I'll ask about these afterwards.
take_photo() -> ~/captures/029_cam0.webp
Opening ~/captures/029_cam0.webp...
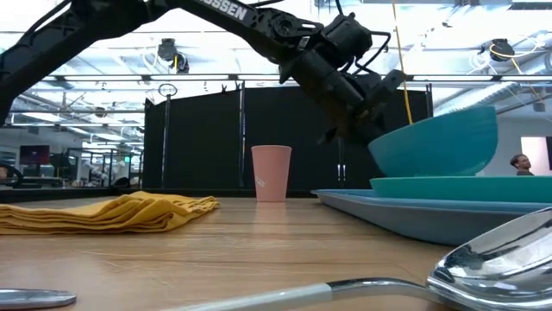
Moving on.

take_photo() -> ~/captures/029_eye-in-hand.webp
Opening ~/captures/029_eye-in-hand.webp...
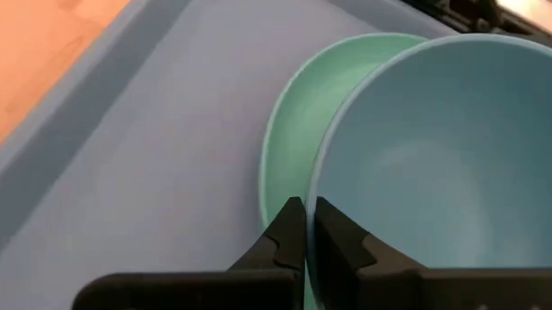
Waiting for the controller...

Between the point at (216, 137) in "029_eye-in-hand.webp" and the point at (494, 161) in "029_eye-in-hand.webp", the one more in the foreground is the point at (494, 161) in "029_eye-in-hand.webp".
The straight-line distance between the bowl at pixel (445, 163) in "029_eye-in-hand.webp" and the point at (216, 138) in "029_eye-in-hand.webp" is 5.0 inches.
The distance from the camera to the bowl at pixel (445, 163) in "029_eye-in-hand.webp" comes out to 5.4 inches.
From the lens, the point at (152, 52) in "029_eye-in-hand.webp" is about 7.5 inches away.
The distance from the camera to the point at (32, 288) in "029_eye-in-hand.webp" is 5.2 inches.
